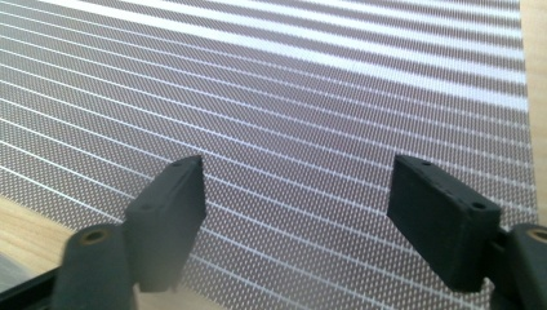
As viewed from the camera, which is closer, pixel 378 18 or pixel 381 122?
pixel 381 122

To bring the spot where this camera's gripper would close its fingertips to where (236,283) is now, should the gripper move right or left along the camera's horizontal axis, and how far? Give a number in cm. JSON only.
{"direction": "left", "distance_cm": 2.4}

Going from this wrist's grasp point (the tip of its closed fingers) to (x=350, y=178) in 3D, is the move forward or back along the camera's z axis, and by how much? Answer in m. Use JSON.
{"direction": "forward", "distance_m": 0.032}

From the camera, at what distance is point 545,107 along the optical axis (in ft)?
0.528

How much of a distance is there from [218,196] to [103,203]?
60 mm

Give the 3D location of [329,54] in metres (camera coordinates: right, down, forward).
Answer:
(0.039, -0.069, 0.193)

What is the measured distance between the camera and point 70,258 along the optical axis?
0.055 meters

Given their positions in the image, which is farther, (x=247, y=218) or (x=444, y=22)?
(x=444, y=22)

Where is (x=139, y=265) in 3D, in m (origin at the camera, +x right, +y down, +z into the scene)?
(-0.032, 0.027, 0.067)

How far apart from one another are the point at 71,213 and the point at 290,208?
112 mm

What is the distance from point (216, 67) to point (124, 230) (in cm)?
14.9

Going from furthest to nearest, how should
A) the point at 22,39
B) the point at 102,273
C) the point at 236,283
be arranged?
the point at 22,39 > the point at 236,283 > the point at 102,273

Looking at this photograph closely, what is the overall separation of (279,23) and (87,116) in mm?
149

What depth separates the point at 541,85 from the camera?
0.169 meters

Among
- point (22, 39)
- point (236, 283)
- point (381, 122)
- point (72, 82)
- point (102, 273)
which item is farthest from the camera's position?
point (22, 39)

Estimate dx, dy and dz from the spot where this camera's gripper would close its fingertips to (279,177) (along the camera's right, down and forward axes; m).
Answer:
(-0.005, 0.006, 0.034)

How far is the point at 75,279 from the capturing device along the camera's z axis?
0.050 metres

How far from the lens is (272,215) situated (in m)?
0.136

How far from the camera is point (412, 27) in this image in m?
0.204

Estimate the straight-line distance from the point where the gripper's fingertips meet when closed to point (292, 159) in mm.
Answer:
39

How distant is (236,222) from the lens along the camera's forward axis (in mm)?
135

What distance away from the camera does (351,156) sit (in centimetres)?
15.1

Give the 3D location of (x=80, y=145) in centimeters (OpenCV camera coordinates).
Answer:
(-11.3, -0.5, 16.4)

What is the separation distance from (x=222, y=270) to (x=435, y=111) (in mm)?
146

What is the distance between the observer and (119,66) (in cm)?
19.9

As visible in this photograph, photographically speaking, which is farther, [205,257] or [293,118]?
[293,118]

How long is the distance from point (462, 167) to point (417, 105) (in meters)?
0.044
